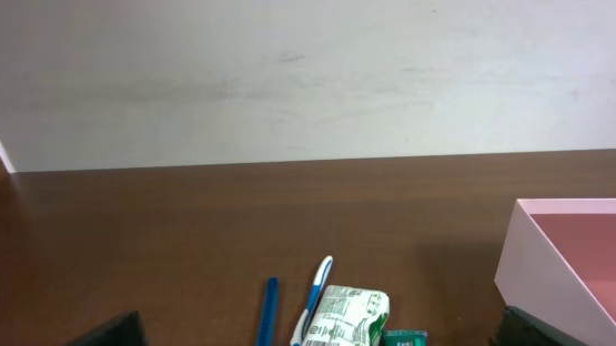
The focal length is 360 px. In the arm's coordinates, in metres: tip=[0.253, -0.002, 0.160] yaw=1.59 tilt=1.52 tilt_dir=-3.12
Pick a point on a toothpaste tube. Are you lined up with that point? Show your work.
Toothpaste tube: pixel (405, 342)
Where the gripper would land if lowered vertically: below the picture
Error right in the picture ≈ 0.058 m
Error up in the picture ≈ 0.126 m
Picture right, in the arm's axes = (cos(yaw), sin(yaw)) = (cos(1.59), sin(1.59)) = (-0.019, 1.000)
Picture up, in the arm's axes = (-sin(yaw), cos(yaw)) = (-1.000, -0.019)
Move = error right × picture right + error up × picture up = 0.058 × (-0.019, 1.000) + 0.126 × (-1.000, -0.019) = (-0.127, 0.056) m
Goal = tip + move = (0.253, -0.002) + (-0.127, 0.056) = (0.126, 0.054) m
Length of the move = √((-0.127)² + 0.056²) = 0.139 m
Lined up (within 0.02 m)? 0.139 ≥ 0.02, so no
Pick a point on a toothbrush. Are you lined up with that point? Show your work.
Toothbrush: pixel (321, 275)
Where the gripper would land if lowered vertically: below the picture
Error right in the picture ≈ -0.009 m
Error up in the picture ≈ 0.208 m
Picture right, in the arm's axes = (cos(yaw), sin(yaw)) = (cos(1.59), sin(1.59)) = (-0.019, 1.000)
Picture up, in the arm's axes = (-sin(yaw), cos(yaw)) = (-1.000, -0.019)
Move = error right × picture right + error up × picture up = -0.009 × (-0.019, 1.000) + 0.208 × (-1.000, -0.019) = (-0.208, -0.013) m
Goal = tip + move = (0.253, -0.002) + (-0.208, -0.013) = (0.045, -0.015) m
Length of the move = √((-0.208)² + (-0.013)²) = 0.208 m
Lined up (within 0.02 m)? 0.208 ≥ 0.02, so no
